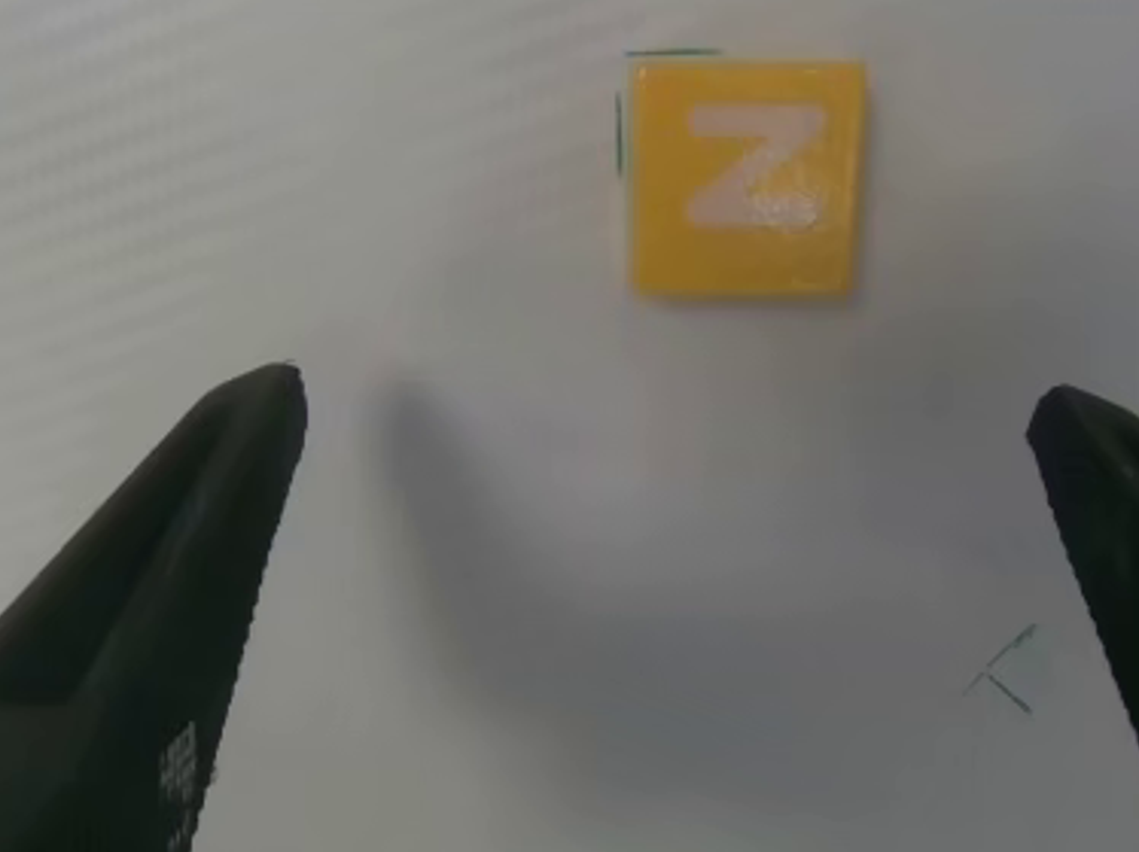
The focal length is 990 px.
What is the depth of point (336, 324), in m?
0.148
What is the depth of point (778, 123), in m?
0.124
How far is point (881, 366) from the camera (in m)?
0.153
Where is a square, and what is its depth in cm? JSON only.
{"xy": [741, 178], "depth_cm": 12.7}
